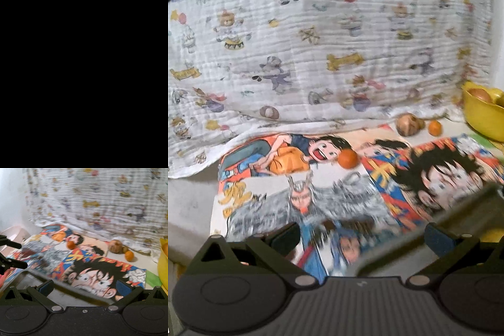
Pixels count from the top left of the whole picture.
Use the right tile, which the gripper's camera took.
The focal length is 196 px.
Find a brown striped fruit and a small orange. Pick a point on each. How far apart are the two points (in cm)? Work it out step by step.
Brown striped fruit: pixel (408, 124), depth ≈ 38.1 cm
Small orange: pixel (348, 158), depth ≈ 30.9 cm
Difference in the image plane ≈ 13.9 cm
Depth difference = 38.1 - 30.9 = 7.2 cm
Straight-line distance = √(difference in the image plane² + depth difference²) = √(13.9² + 7.2²) = 15.7 cm
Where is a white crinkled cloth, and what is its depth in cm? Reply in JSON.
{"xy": [307, 59], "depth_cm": 27.9}
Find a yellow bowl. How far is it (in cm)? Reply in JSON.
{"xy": [492, 120], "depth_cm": 35.5}
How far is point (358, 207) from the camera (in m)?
0.259
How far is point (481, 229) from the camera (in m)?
0.228
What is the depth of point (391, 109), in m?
0.420
